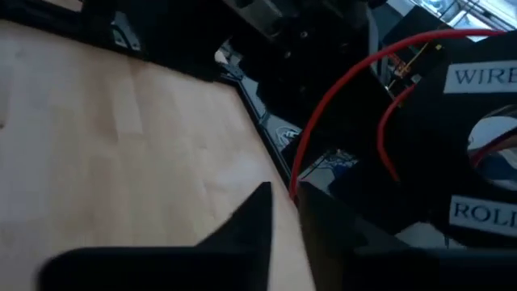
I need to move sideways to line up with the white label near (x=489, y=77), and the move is 2 in to the right.
